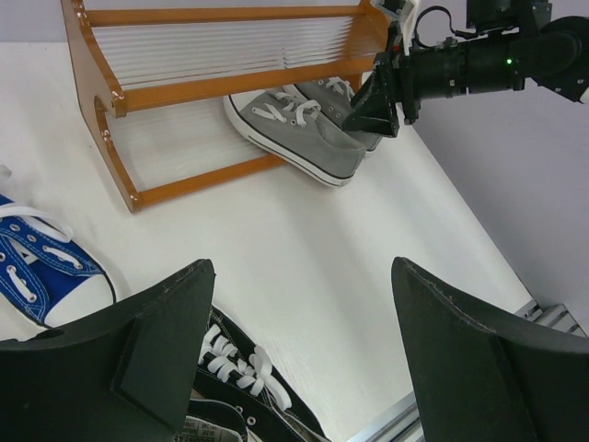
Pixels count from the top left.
sideways offset of the blue shoe at [37, 267] from fingertips: 27 cm left
fingertip advance needed to reach the blue shoe at [37, 267]: 11 cm
